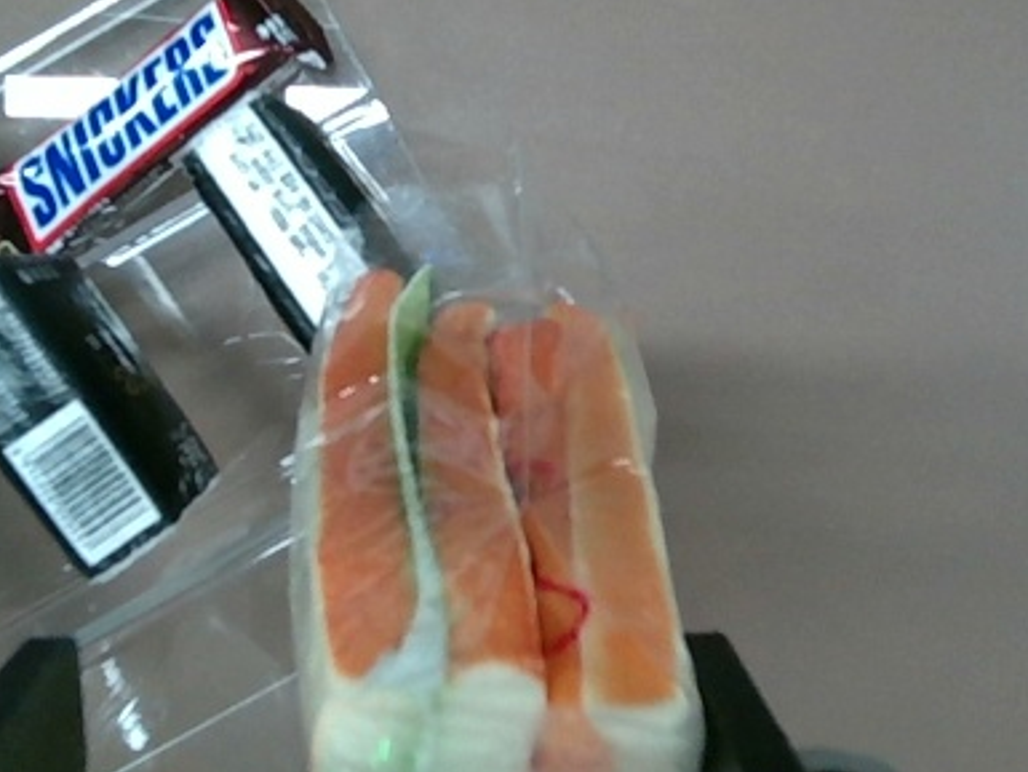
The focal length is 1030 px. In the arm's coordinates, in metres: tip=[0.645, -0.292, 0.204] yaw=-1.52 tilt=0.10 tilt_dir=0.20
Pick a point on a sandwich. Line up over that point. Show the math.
Sandwich: pixel (489, 637)
Going straight down, the gripper lands at: (387, 646)
Offset right in the picture: about 0.016 m
Offset up in the picture: about 0.013 m
Picture right, in the arm's axes = (cos(yaw), sin(yaw)) = (cos(-1.52), sin(-1.52)) = (0.051, -0.999)
Picture up, in the arm's axes = (-sin(yaw), cos(yaw)) = (0.999, 0.051)
Move = offset right * picture right + offset up * picture up = 0.016 * (0.051, -0.999) + 0.013 * (0.999, 0.051) = (0.014, -0.015) m
Goal = tip + move = (0.645, -0.292) + (0.014, -0.015) = (0.659, -0.307) m
Distance to move = sqrt(0.014^2 + (-0.015)^2) = 0.021 m
Lined up already (within 0.02 m)? 0.021 >= 0.02, so no
